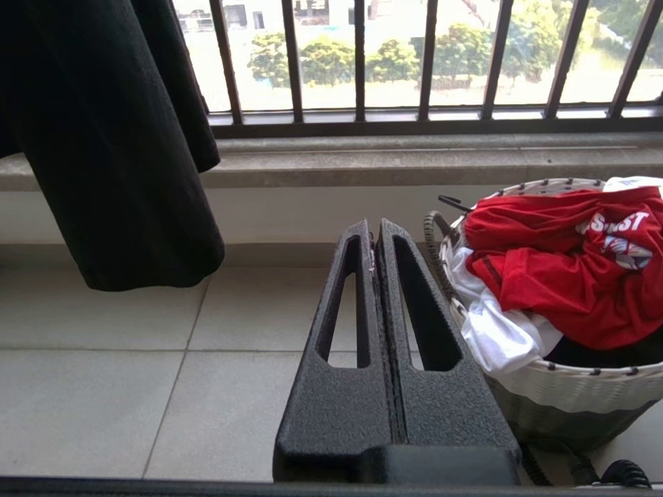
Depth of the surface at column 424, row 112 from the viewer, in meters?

Approx. 0.909 metres.

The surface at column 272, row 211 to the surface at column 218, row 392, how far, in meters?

Approx. 0.387 metres.

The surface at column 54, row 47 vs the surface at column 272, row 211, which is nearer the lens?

The surface at column 54, row 47.

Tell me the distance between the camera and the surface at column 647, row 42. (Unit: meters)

Approx. 0.811 metres.

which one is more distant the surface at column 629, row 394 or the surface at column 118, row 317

The surface at column 118, row 317.

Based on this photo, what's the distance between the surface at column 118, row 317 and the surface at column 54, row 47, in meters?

Approx. 0.866 metres.

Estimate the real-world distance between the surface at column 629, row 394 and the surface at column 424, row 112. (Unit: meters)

Approx. 0.619 metres.

